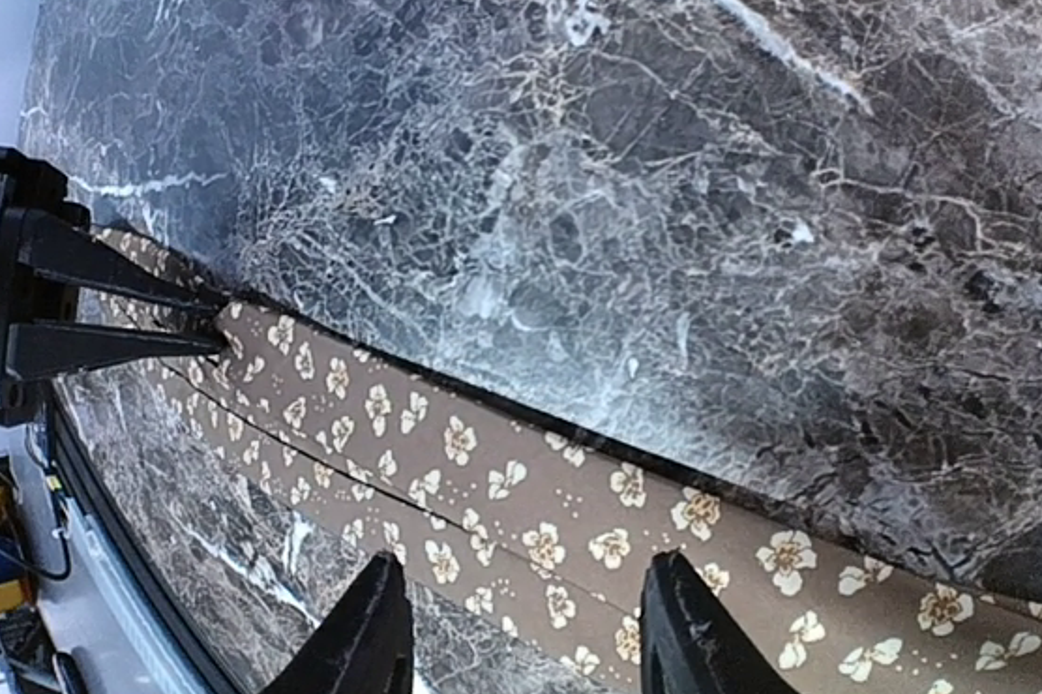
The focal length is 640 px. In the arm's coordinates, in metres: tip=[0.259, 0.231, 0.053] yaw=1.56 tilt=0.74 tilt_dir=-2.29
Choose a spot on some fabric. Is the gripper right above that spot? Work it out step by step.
Fabric: at (535, 529)
Going straight down, the gripper lands at: (635, 508)
Error right in the image ~ -0.025 m
Error up in the image ~ -0.010 m
Image right, in the arm's axes = (cos(yaw), sin(yaw)) = (cos(1.56), sin(1.56)) = (0.011, 1.000)
Image up, in the arm's axes = (-sin(yaw), cos(yaw)) = (-1.000, 0.011)
Move = error right * image right + error up * image up = -0.025 * (0.011, 1.000) + (-0.010) * (-1.000, 0.011) = (0.010, -0.025) m
Target = tip + move = (0.259, 0.231) + (0.010, -0.025) = (0.269, 0.206) m
Length of the move = sqrt(0.010**2 + (-0.025)**2) = 0.027 m
Lined up (within 0.02 m)? 0.027 >= 0.02, so no
